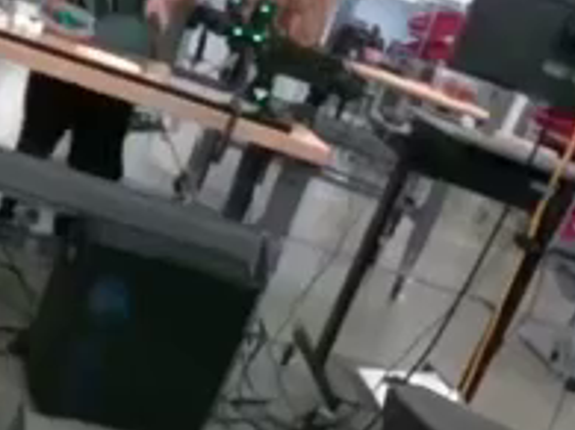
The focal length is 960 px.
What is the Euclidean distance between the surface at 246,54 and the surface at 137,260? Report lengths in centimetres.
86.4
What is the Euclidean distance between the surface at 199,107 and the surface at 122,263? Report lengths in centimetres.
46.8
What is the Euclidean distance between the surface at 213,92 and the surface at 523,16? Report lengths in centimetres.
89.9
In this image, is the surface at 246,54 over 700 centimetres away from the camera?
no
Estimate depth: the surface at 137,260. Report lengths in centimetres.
238.8
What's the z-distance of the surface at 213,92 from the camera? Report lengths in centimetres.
277.5
